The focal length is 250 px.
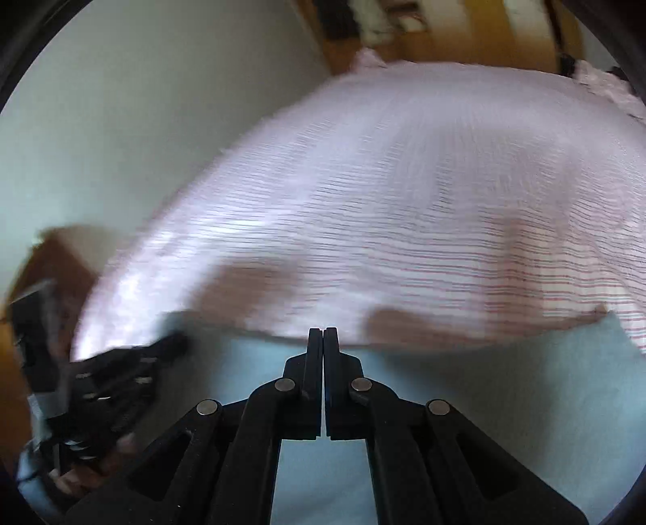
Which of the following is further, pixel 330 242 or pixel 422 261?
pixel 330 242

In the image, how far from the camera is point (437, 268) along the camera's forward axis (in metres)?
0.128

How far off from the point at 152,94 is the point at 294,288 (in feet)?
5.988

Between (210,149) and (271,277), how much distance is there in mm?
1801

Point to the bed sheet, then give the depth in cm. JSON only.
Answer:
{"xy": [403, 181], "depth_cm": 19.3}

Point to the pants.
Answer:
(483, 384)

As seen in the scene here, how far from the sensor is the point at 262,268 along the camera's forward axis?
0.185m

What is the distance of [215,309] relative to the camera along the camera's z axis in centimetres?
17.6

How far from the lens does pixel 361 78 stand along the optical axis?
72.5cm

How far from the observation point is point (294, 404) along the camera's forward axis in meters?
0.069

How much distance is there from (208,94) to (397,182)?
1.940 metres

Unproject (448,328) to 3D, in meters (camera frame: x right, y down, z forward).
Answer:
(0.059, 0.027, 0.105)

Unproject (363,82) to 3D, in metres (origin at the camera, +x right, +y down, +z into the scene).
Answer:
(0.129, -0.613, 0.635)

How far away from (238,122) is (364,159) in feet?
6.291

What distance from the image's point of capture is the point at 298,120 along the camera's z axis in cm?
48.5

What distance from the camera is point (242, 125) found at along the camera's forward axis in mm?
1697

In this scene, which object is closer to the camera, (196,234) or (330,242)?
(330,242)

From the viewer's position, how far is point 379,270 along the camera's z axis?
0.467 feet

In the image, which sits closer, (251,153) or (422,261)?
(422,261)
